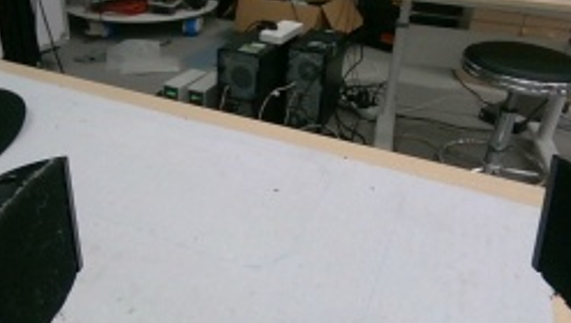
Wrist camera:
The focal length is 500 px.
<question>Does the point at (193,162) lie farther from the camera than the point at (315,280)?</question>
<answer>Yes</answer>
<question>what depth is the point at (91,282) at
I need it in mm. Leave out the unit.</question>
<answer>360</answer>
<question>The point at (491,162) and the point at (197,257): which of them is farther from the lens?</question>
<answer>point at (491,162)</answer>
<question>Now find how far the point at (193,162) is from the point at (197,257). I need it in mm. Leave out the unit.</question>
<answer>147</answer>
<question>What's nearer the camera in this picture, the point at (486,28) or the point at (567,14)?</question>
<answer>point at (567,14)</answer>
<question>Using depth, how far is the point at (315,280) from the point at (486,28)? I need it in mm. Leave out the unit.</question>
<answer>2416</answer>
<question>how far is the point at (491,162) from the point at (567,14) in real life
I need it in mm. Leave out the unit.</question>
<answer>469</answer>
